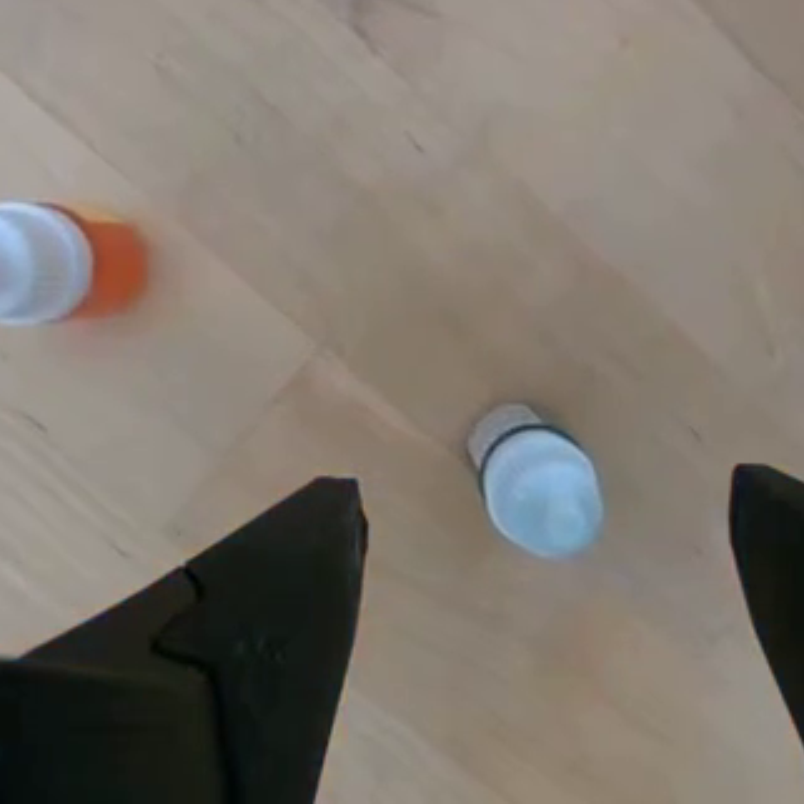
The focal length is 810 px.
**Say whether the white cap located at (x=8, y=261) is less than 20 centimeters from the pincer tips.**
yes

